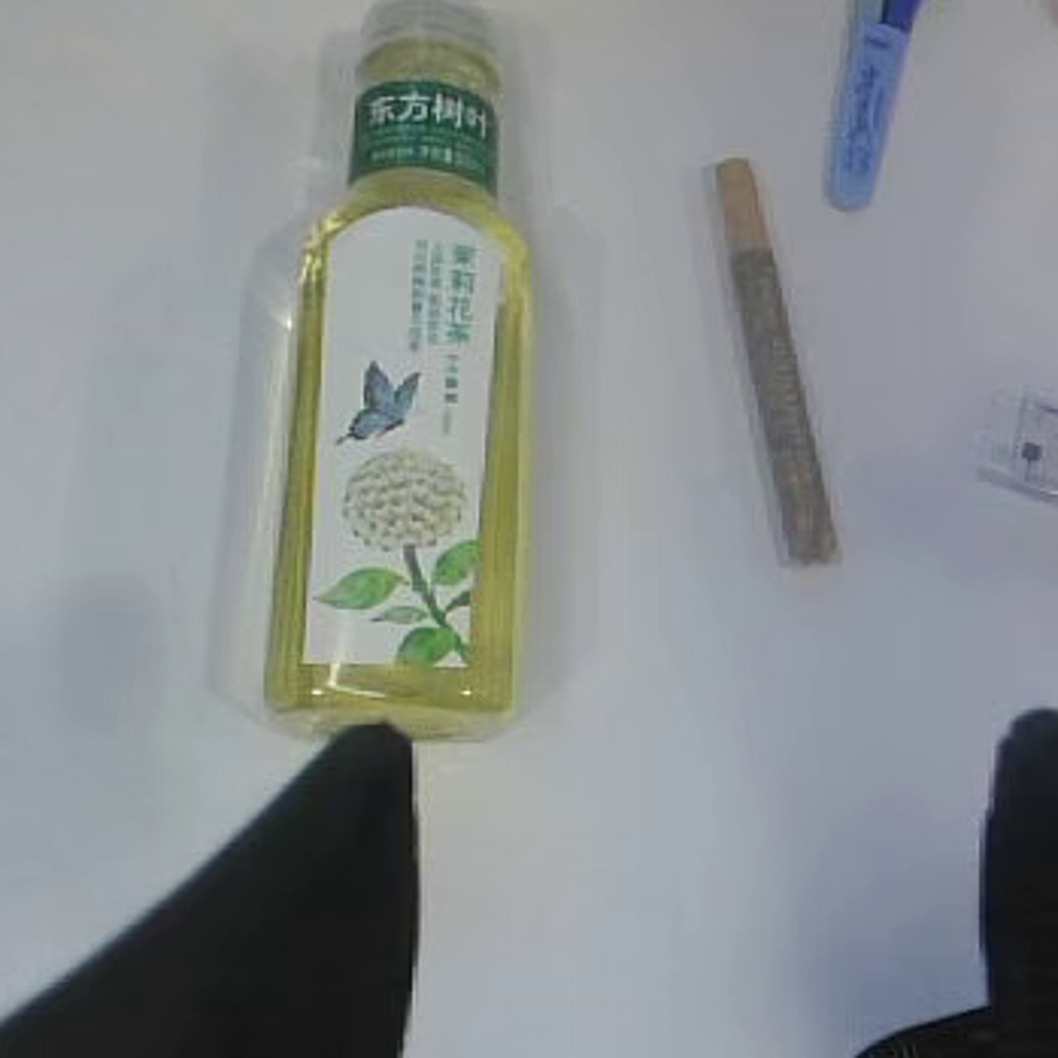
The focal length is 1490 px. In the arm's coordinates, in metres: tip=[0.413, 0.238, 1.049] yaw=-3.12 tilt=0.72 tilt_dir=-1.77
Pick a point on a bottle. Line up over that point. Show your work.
Bottle: pixel (404, 529)
Where the gripper would land: (478, 908)
Offset right in the picture ≈ -0.025 m
Offset up in the picture ≈ 0.084 m
Picture right, in the arm's axes = (cos(yaw), sin(yaw)) = (cos(-3.12), sin(-3.12)) = (-1.000, -0.022)
Picture up, in the arm's axes = (-sin(yaw), cos(yaw)) = (0.022, -1.000)
Move = offset right · picture right + offset up · picture up = -0.025 · (-1.000, -0.022) + 0.084 · (0.022, -1.000) = (0.027, -0.083) m
New position = tip + move = (0.413, 0.238) + (0.027, -0.083) = (0.440, 0.155) m
Distance to move = √(0.027² + (-0.083)²) = 0.087 m
Lined up already (within 0.02 m)? 0.087 ≥ 0.02, so no
